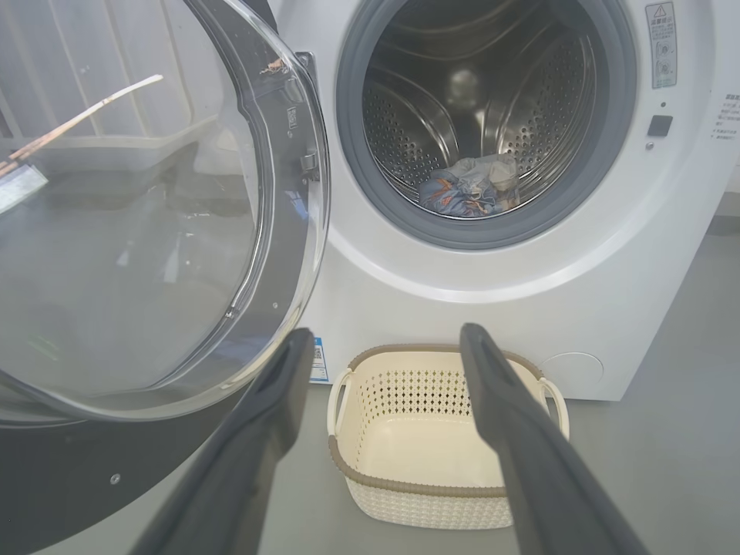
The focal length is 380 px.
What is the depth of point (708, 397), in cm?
64.8
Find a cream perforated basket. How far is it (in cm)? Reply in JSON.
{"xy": [409, 452], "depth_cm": 57.5}
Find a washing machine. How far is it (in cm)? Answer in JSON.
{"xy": [604, 87], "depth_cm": 39.1}
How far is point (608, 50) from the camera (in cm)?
36.6
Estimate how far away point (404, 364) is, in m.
0.584
